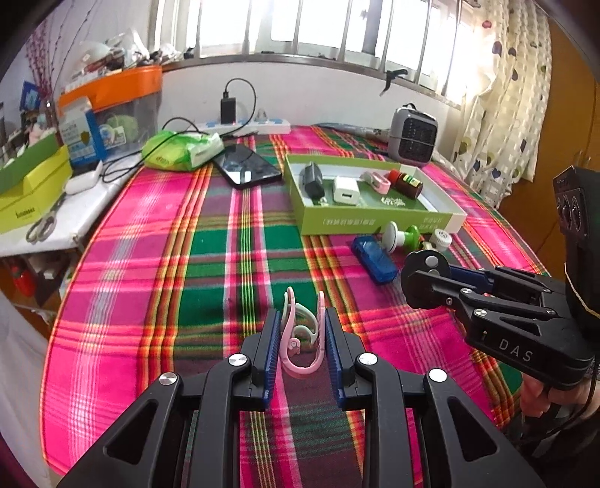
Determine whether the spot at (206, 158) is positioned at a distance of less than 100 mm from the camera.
no

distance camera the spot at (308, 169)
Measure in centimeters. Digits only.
29.7

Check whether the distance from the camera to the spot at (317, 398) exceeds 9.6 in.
no

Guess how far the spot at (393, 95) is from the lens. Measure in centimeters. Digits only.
56.0

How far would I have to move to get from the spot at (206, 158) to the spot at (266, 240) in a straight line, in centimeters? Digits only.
20.4

